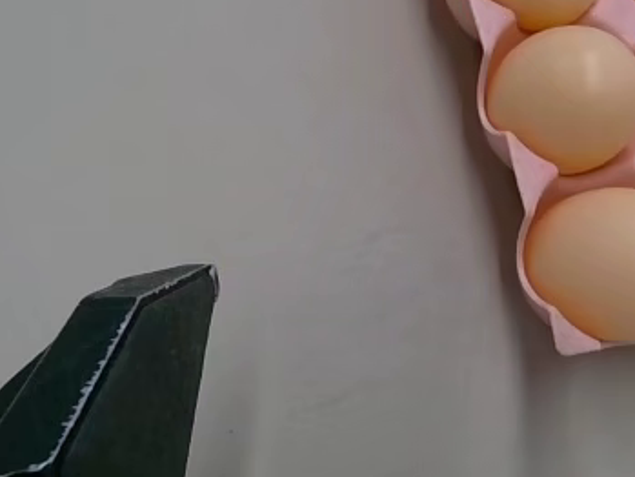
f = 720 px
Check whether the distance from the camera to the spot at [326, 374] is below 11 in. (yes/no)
Yes

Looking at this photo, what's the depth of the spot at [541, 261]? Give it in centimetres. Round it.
Maybe 18 cm.

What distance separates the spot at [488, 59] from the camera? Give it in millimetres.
Roughly 191 mm.

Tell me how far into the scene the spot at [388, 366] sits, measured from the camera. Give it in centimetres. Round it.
18 cm.

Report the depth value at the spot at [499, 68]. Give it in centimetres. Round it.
Approximately 19 cm.

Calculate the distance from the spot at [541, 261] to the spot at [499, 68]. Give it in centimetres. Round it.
It's about 5 cm.

